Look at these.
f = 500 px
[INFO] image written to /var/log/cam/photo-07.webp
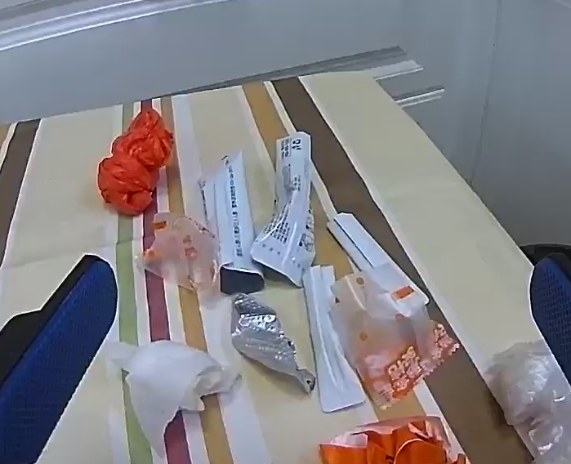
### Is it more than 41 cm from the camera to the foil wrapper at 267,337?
no

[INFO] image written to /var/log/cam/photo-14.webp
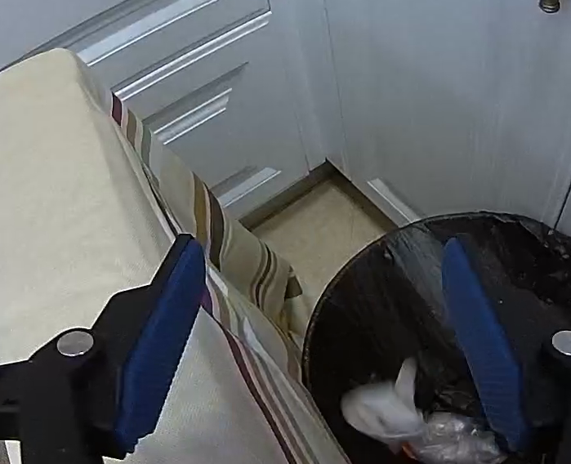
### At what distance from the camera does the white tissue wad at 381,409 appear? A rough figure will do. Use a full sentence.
From where the picture was taken, the white tissue wad at 381,409 is about 45 cm away.

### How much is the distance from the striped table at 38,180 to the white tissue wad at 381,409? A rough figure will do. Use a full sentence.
The Euclidean distance from the striped table at 38,180 to the white tissue wad at 381,409 measures 35 cm.

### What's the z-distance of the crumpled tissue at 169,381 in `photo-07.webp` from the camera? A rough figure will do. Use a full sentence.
The picture puts the crumpled tissue at 169,381 in `photo-07.webp` at a depth of 24 cm.

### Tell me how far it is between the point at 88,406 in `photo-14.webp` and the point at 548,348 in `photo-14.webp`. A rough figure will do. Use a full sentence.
The point at 88,406 in `photo-14.webp` and the point at 548,348 in `photo-14.webp` are 8 cm apart.

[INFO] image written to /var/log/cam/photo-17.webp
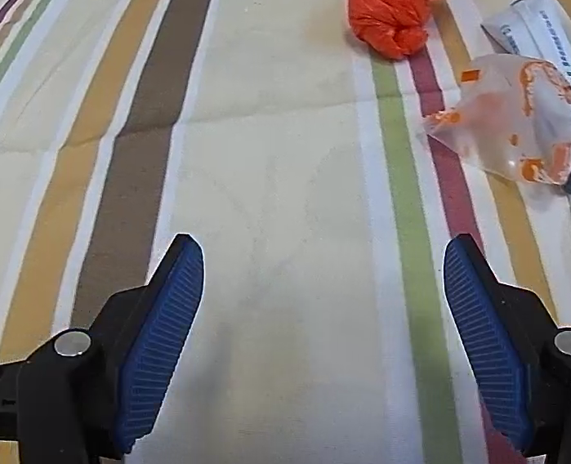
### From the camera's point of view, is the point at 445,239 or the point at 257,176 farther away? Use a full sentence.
Between the point at 257,176 and the point at 445,239, the greater distance from the camera belongs to the point at 257,176.

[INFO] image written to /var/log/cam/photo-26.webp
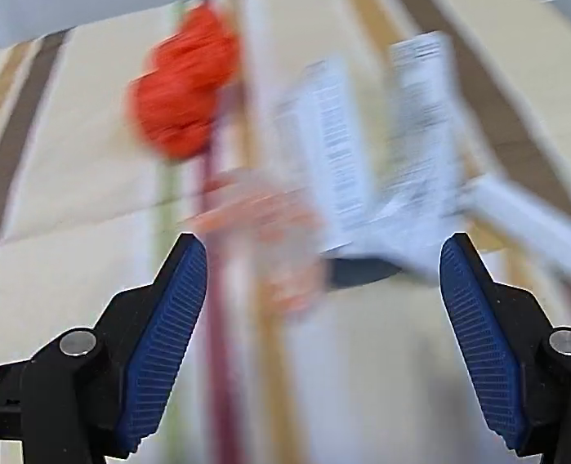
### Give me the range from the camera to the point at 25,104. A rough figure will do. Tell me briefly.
The point at 25,104 sits 32 cm from the camera.

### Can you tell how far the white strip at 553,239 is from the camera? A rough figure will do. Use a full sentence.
The z-distance from the camera to the white strip at 553,239 is 19 cm.

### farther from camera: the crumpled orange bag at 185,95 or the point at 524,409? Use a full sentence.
Depth comparison of the crumpled orange bag at 185,95 and the point at 524,409: the farther is the crumpled orange bag at 185,95.

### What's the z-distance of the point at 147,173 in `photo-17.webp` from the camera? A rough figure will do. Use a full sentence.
Seen from the camera, the point at 147,173 in `photo-17.webp` lies at a depth of 22 cm.

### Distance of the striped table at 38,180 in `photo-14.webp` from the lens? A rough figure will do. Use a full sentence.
The distance between the camera and the striped table at 38,180 in `photo-14.webp` comes out to 23 cm.

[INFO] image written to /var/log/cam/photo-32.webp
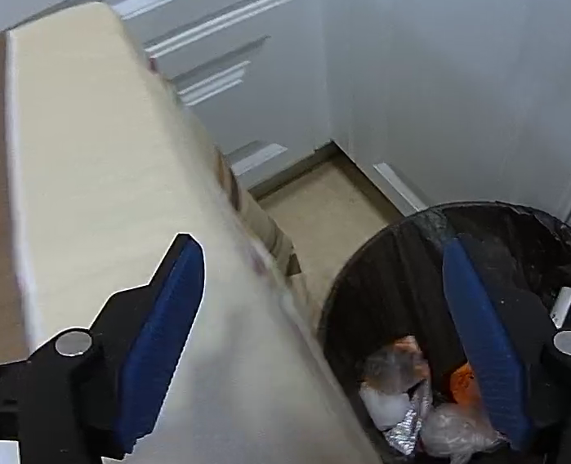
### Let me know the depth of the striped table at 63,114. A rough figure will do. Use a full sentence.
The range from the camera to the striped table at 63,114 is 23 cm.

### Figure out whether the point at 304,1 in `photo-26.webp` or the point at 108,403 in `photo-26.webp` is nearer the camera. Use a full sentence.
Comparing the point at 108,403 in `photo-26.webp` and the point at 304,1 in `photo-26.webp`, the smaller distance from the camera belongs to the point at 108,403 in `photo-26.webp`.

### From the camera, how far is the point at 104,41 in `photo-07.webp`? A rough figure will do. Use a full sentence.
The camera sees the point at 104,41 in `photo-07.webp` at a depth of 56 cm.

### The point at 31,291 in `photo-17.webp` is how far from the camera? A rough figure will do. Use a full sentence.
Looking through the camera, the point at 31,291 in `photo-17.webp` is about 19 cm away.

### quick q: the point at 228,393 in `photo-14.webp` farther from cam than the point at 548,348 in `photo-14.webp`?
yes

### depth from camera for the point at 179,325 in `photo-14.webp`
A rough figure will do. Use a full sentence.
The point at 179,325 in `photo-14.webp` appears at a camera distance of 11 cm.

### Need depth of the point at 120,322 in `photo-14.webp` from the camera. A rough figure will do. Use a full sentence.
From the lens, the point at 120,322 in `photo-14.webp` is about 9 cm away.

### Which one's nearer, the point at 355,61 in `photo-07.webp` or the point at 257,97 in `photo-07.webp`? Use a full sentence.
When the point at 355,61 in `photo-07.webp` and the point at 257,97 in `photo-07.webp` are compared by distance to the camera, the closer is the point at 257,97 in `photo-07.webp`.

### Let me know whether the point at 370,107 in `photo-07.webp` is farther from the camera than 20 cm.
yes

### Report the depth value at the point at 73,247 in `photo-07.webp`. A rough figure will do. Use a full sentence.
The camera sees the point at 73,247 in `photo-07.webp` at a depth of 35 cm.

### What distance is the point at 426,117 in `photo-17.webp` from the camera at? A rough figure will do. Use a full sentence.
The camera is separated from the point at 426,117 in `photo-17.webp` by 21 cm.

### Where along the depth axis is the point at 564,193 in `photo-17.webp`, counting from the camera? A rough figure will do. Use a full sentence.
From where the picture was taken, the point at 564,193 in `photo-17.webp` is about 19 cm away.

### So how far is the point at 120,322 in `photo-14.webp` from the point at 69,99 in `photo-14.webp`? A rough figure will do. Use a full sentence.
A string stretched from the point at 120,322 in `photo-14.webp` to the point at 69,99 in `photo-14.webp` would measure 22 cm.

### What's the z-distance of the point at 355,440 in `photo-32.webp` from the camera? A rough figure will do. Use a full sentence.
Looking through the camera, the point at 355,440 in `photo-32.webp` is about 16 cm away.

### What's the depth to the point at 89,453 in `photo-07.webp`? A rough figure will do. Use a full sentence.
The point at 89,453 in `photo-07.webp` has a depth from the camera of 24 cm.

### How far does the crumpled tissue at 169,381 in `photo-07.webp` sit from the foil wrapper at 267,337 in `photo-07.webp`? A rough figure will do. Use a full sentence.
The direct distance between the foil wrapper at 267,337 in `photo-07.webp` and the crumpled tissue at 169,381 in `photo-07.webp` works out to 6 cm.

